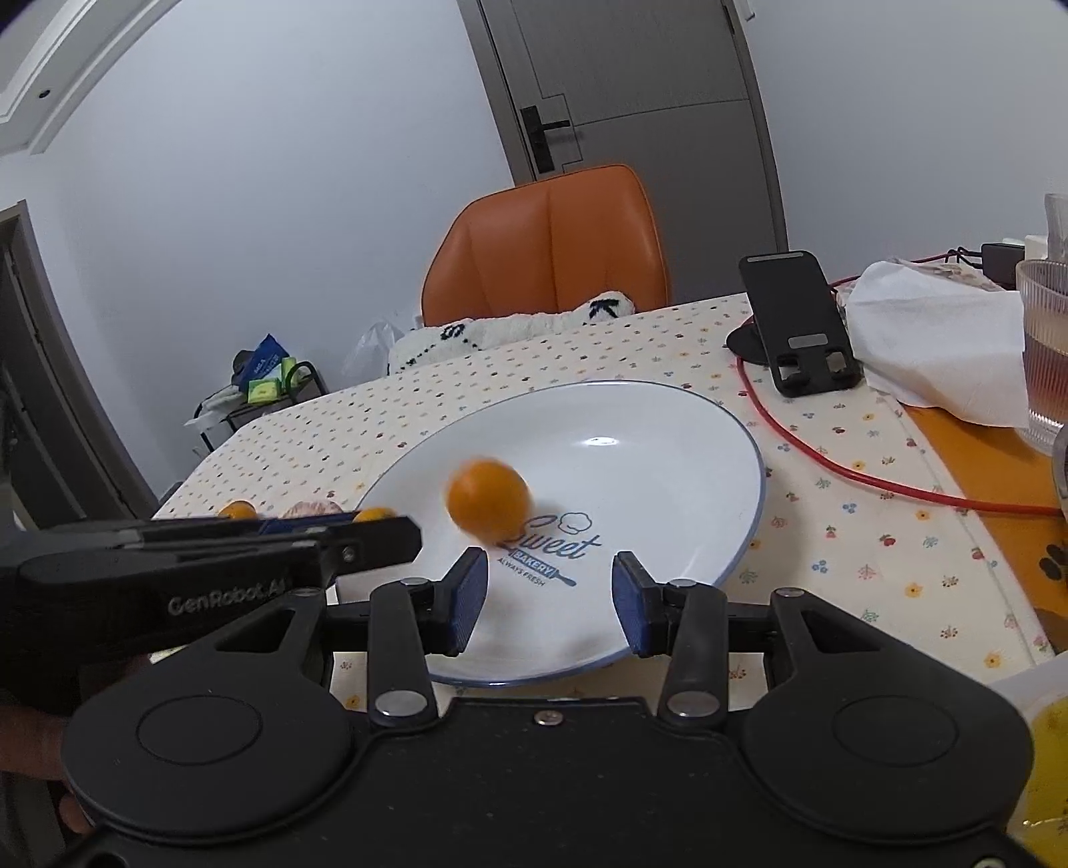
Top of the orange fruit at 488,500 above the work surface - 47 mm
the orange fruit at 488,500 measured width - 42 mm
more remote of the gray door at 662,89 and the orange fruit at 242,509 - the gray door
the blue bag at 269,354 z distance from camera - 1798 mm
